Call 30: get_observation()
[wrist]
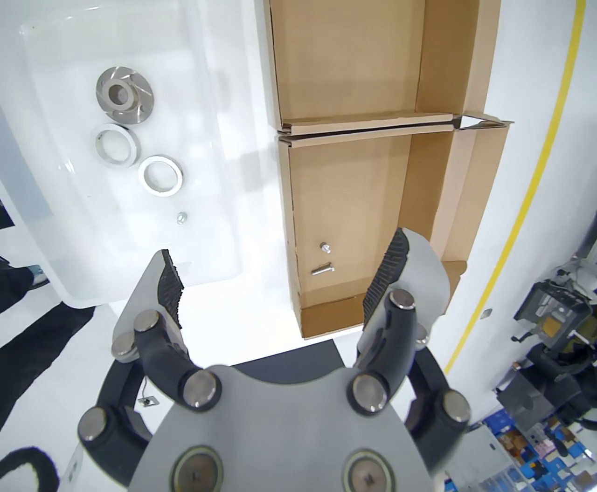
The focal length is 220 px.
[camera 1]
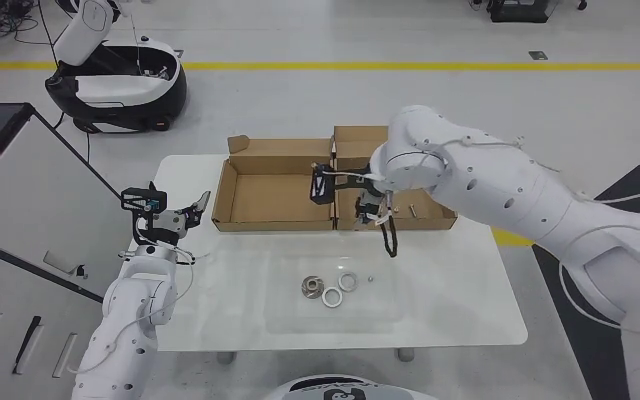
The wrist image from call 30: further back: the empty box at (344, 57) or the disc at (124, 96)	the empty box
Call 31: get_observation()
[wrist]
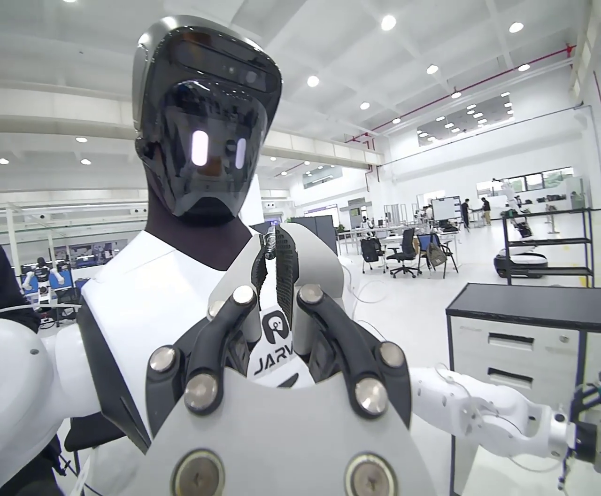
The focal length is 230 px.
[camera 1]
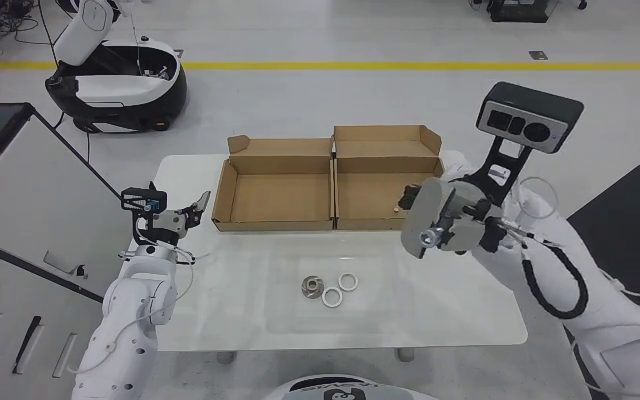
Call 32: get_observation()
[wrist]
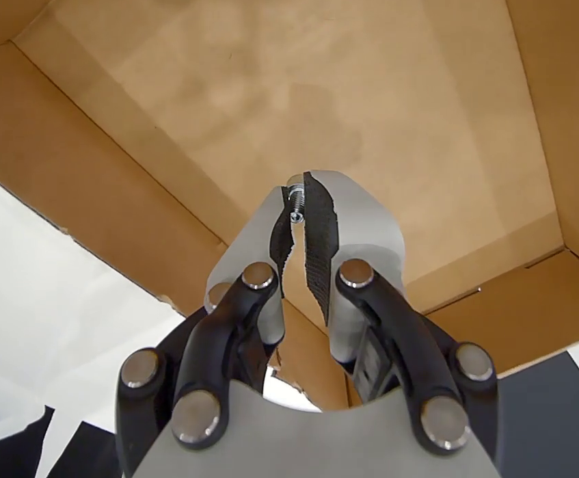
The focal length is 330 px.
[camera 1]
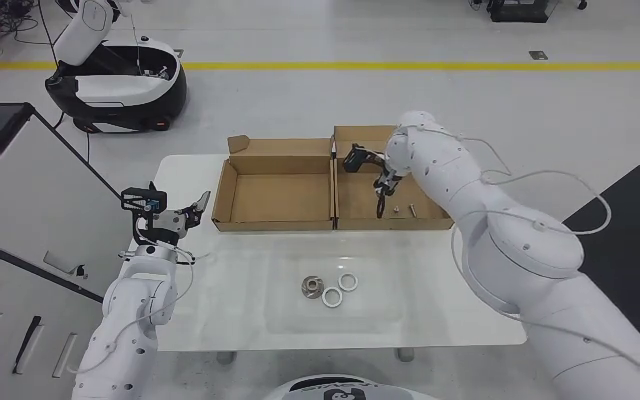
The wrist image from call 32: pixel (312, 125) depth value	7 in
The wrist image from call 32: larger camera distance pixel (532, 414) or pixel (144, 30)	pixel (532, 414)
